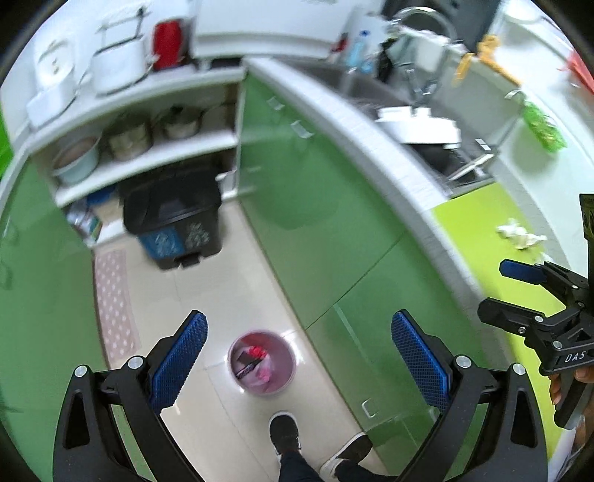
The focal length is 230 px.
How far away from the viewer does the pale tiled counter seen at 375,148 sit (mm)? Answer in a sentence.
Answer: The distance from the camera to the pale tiled counter seen at 375,148 is 329 mm.
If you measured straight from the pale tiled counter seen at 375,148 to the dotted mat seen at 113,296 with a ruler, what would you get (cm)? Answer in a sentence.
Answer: Measured in 3D, the distance from the pale tiled counter seen at 375,148 to the dotted mat seen at 113,296 is 120.7 cm.
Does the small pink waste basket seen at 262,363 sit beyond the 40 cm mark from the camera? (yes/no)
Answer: yes
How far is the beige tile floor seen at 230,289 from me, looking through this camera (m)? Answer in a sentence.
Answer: The estimated depth of the beige tile floor seen at 230,289 from the camera is 1.002 m.
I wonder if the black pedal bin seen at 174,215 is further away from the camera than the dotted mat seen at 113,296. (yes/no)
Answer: no
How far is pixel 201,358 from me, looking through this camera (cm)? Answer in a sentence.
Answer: From where the picture was taken, pixel 201,358 is about 80.8 cm away.
